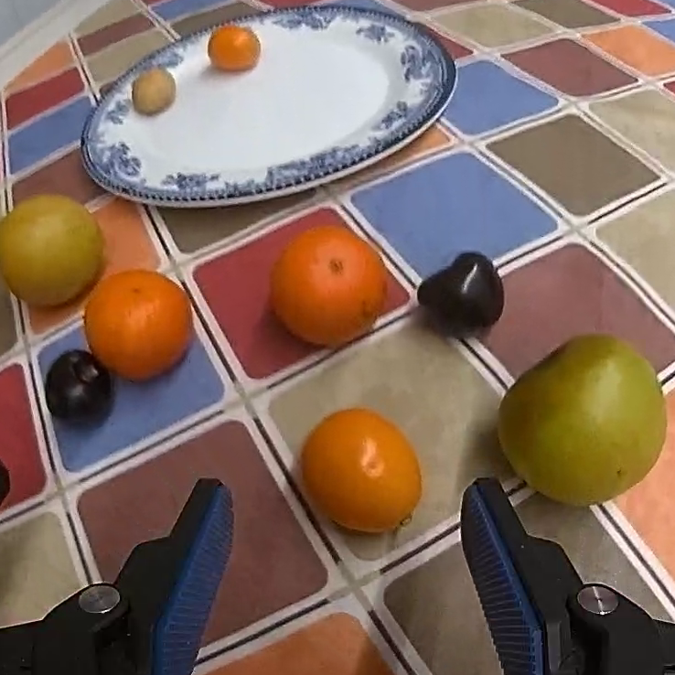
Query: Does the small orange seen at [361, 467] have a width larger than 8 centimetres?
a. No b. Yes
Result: a. No
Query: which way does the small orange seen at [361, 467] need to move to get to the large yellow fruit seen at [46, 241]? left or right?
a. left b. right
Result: a. left
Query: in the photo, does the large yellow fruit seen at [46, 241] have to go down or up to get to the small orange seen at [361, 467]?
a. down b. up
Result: a. down
